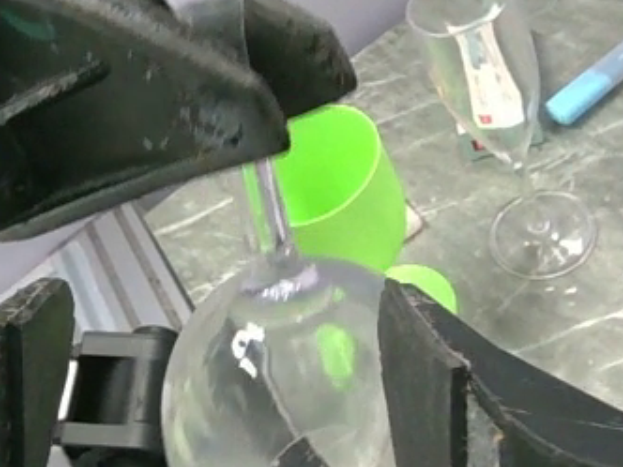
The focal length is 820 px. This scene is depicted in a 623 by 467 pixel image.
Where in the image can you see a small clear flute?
[488, 83]

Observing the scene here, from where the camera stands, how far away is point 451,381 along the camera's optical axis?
0.309ft

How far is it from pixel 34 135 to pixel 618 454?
5.18 inches

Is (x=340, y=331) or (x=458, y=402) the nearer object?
(x=458, y=402)

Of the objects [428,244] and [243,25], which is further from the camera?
[428,244]

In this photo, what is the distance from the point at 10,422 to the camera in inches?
4.22

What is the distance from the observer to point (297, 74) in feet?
0.428

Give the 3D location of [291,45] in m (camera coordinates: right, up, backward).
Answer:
(-0.003, 0.030, -0.129)

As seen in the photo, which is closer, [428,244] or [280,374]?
[280,374]

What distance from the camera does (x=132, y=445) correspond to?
16.00 inches

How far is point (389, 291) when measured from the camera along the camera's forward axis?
0.137 meters

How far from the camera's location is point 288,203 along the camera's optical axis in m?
0.467

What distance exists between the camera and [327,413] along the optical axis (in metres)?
0.166

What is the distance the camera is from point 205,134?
0.445 ft

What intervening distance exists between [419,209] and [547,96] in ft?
0.424

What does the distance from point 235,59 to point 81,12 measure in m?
0.028

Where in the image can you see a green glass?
(344,171)

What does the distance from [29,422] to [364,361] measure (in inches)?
2.73

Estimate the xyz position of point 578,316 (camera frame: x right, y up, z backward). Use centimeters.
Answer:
(16.2, -5.0, -51.1)
